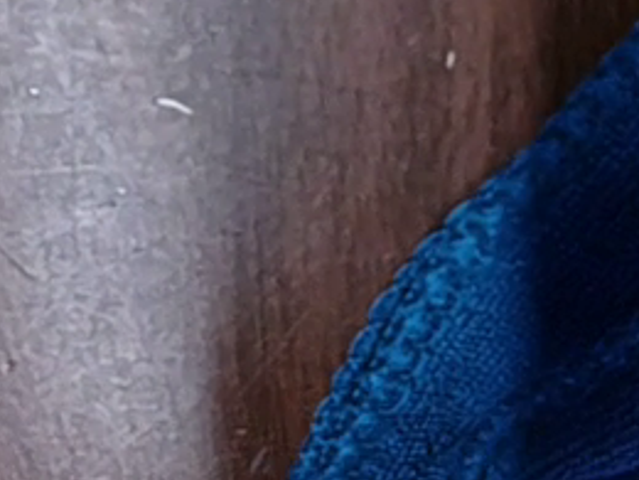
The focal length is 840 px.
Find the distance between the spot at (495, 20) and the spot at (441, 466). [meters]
0.050 m.
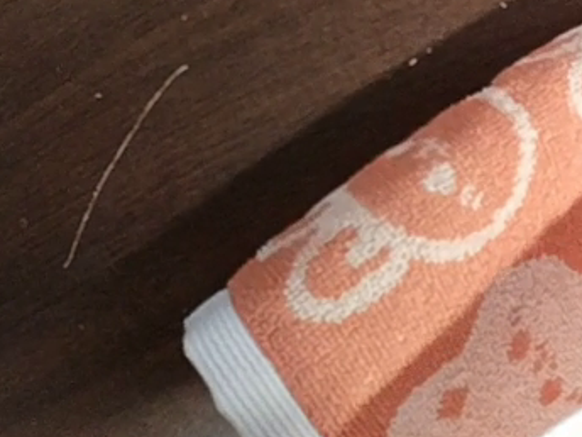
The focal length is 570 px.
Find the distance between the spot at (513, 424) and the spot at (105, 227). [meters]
0.106 m.
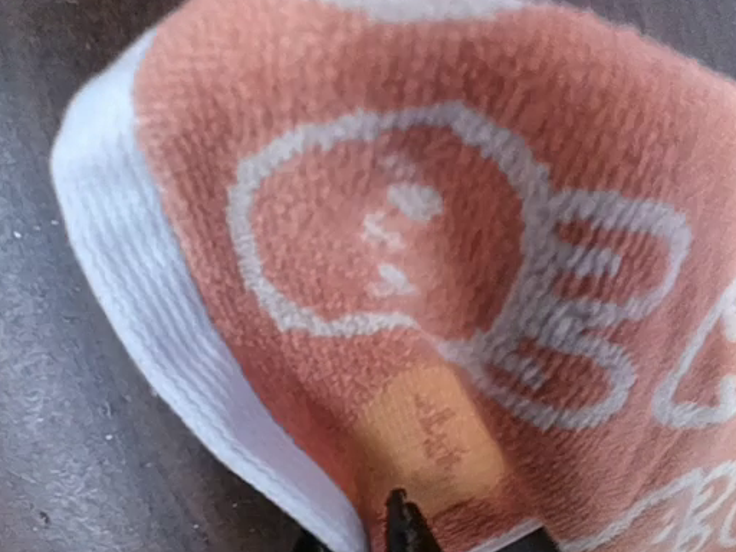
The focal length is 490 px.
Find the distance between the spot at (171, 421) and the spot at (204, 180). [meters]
0.056 m.
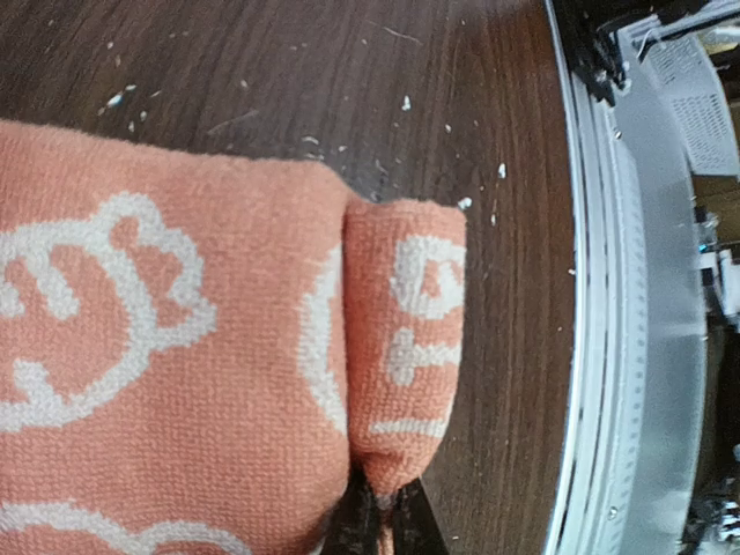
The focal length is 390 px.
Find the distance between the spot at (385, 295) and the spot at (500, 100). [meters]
0.133 m.
